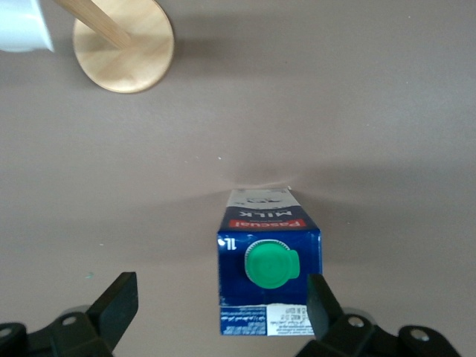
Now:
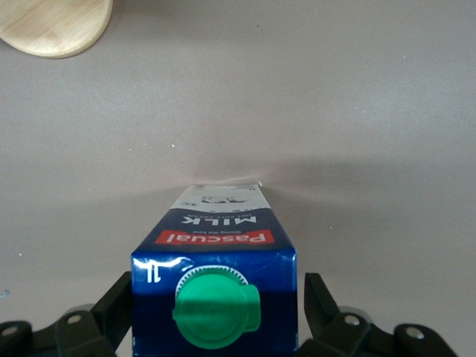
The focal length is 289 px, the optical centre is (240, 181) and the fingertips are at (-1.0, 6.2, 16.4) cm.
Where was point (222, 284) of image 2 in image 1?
[275, 250]
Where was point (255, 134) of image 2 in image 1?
[285, 147]
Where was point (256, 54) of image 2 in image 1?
[285, 84]
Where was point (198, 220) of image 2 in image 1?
[250, 214]
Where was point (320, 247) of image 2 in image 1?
[340, 239]
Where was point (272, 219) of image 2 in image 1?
[302, 212]
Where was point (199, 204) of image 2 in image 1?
[247, 204]
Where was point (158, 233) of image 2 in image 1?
[228, 221]
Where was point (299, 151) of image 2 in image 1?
[321, 161]
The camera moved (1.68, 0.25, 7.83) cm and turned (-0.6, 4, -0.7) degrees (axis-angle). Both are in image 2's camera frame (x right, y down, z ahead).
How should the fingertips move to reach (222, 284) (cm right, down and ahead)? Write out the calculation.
In image 1: (275, 250)
Lens distortion: small
With the camera's turn undone = (275, 250) rotated by (0.6, -4, 0.7) degrees = (254, 247)
Shift in y = 247 - 284 = -37 px
Pixels from centre = 247 - 181 = 66 px
Depth = (focal length × move down - pixels from centre × move ahead) / shift = (289 × 0.25 - 66 × 7.83) / (-37) = (72.25 - 516.78) / (-37) = -444.53 / (-37) = 12.0 cm
Right of the camera = (x - centre x) × depth / focal length = (222 - 240) × 12.0 / 289 = -0.7 cm
Down from the camera = (y - centre y) × depth / focal length = (284 - 181) × 12.0 / 289 = 4.3 cm
Offset = (right, down, depth) - fingertips = (-0.7, 4.3, 12.0) - (-1.0, 6.2, 16.4) = (0.3, -1.9, -4.4) cm
If I closed now, would that point be between the fingertips? no
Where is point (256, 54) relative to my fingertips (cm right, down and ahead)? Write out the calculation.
In image 1: (285, 84)
Lens distortion: small
With the camera's turn undone = (285, 84) rotated by (0.6, -4, 0.7) degrees = (266, 82)
Shift in y = 82 - 54 = 28 px
Pixels from centre = 82 - 181 = -99 px
Depth = (focal length × move down - pixels from centre × move ahead) / shift = (289 × 0.25 - (-99) × 7.83) / 28 = (72.25 - (-775.17)) / 28 = 847.42 / 28 = 30.3 cm
Right of the camera = (x - centre x) × depth / focal length = (256 - 240) × 30.3 / 289 = 1.7 cm
Down from the camera = (y - centre y) × depth / focal length = (54 - 181) × 30.3 / 289 = -13.3 cm
Offset = (right, down, depth) - fingertips = (1.7, -13.3, 30.3) - (-1.0, 6.2, 16.4) = (2.7, -19.5, 13.9) cm
If I closed now, would that point be between the fingertips? no
